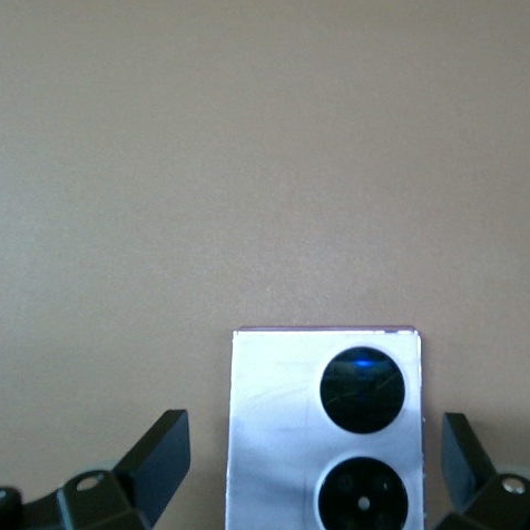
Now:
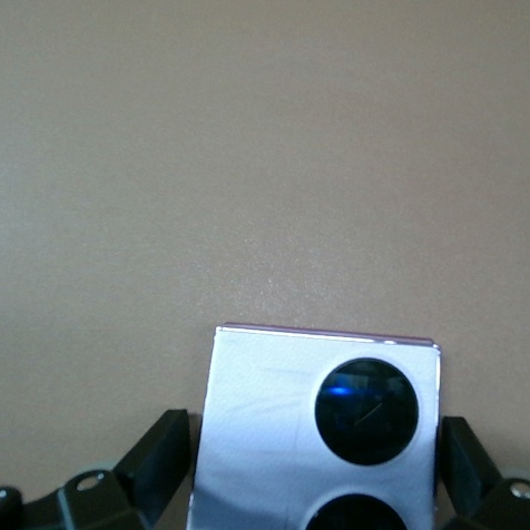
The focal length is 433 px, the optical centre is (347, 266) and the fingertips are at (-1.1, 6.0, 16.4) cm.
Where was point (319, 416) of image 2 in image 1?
[324, 397]
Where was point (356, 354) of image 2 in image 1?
[350, 344]
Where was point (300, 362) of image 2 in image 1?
[304, 355]
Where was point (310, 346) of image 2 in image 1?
[311, 341]
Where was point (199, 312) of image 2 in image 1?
[212, 322]
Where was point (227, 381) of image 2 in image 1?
[247, 375]
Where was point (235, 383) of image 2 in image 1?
[253, 377]
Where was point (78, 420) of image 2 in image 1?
[125, 423]
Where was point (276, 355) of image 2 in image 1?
[285, 351]
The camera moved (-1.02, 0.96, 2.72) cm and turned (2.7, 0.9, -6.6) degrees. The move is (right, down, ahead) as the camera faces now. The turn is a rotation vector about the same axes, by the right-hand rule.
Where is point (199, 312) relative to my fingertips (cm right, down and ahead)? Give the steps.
Same point in image 1: (212, 322)
Lens distortion: small
Corrected for the turn = (212, 322) rotated by (-2.7, -0.9, 6.6) degrees = (197, 327)
Shift in y = 327 - 312 = 15 px
Pixels from centre = 327 - 266 = 61 px
Depth = (focal length * move down - pixels from centre * move ahead) / shift = (433 * 0.96 - 61 * 2.72) / 15 = (415.68 - 165.92) / 15 = 249.76 / 15 = 16.7 cm
Right of the camera = (x - centre x) * depth / focal length = (199 - 347) * 16.7 / 433 = -5.7 cm
Down from the camera = (y - centre y) * depth / focal length = (312 - 266) * 16.7 / 433 = 1.8 cm
From the fingertips = (right, down, depth) - fingertips = (-5.7, 1.8, 16.7) - (-1.1, 6.0, 16.4) = (-4.6, -4.2, 0.3) cm
If I closed now, would that point be between the fingertips? no
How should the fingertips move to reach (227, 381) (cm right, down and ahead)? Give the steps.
Same point in image 1: (247, 375)
Lens distortion: small
Corrected for the turn = (247, 375) rotated by (-2.7, -0.9, 6.6) degrees = (225, 385)
Shift in y = 385 - 381 = 4 px, too small to triangulate
Estimated depth: about 14.4 cm
Right of the camera = (x - centre x) * depth / focal length = (227 - 347) * 14.4 / 433 = -4.0 cm
Down from the camera = (y - centre y) * depth / focal length = (381 - 266) * 14.4 / 433 = 3.8 cm
From the fingertips = (right, down, depth) - fingertips = (-4.0, 3.8, 14.4) - (-1.1, 6.0, 16.4) = (-2.9, -2.2, -2.0) cm
If I closed now, would that point be between the fingertips? no
